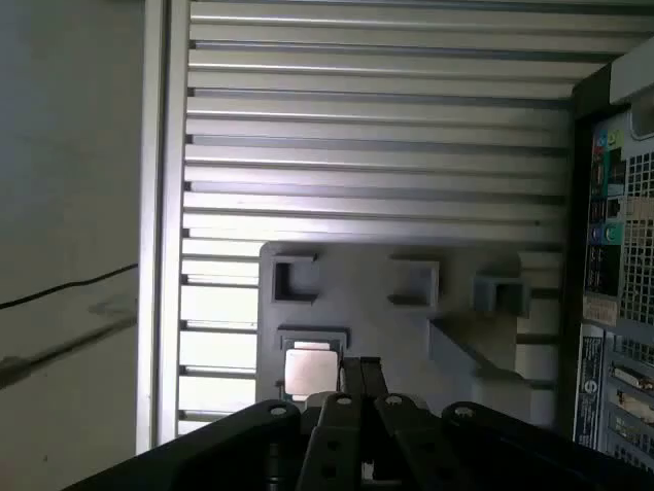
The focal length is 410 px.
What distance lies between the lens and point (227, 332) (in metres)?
0.35

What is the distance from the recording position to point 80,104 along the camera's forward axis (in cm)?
118.6

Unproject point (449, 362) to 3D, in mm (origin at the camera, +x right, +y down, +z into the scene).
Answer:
(84, 81, 278)

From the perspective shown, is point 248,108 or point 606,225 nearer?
point 606,225

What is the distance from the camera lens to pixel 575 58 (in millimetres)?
337

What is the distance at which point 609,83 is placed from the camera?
0.28 meters

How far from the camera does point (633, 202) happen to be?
0.892 ft

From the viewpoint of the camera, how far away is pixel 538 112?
33.9 centimetres

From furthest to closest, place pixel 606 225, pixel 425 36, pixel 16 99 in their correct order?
pixel 16 99
pixel 425 36
pixel 606 225

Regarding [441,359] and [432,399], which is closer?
[441,359]

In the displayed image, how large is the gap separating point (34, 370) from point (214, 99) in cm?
41.5

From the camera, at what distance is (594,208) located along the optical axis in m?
0.31

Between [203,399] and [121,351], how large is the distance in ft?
3.30

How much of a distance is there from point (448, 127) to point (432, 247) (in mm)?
102

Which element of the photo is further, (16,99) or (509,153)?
(16,99)

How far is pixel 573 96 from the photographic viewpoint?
0.33 m

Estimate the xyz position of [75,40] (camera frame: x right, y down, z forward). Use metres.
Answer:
(-0.731, -0.596, 1.181)

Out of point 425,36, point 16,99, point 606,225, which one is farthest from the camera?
point 16,99

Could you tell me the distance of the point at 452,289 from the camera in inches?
13.35

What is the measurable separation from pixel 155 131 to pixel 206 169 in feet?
0.18

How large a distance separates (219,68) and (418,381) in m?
0.31

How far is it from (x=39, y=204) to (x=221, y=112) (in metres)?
1.14

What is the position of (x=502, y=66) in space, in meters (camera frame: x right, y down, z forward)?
(0.146, -0.150, 0.339)
